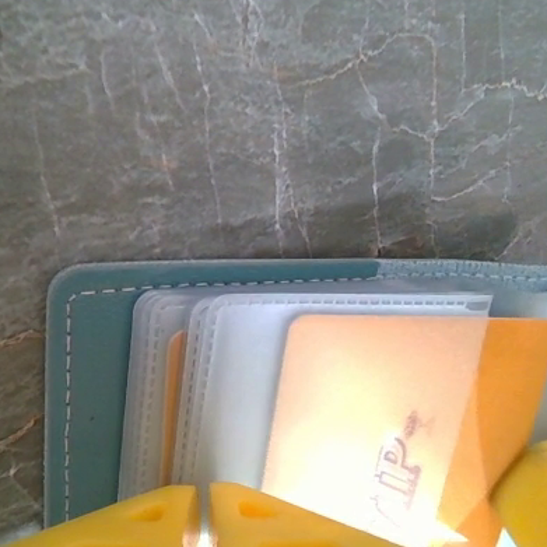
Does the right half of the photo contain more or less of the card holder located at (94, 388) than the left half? less
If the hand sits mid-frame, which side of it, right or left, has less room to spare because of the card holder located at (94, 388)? left
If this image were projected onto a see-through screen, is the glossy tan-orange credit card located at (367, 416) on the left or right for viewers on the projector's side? right
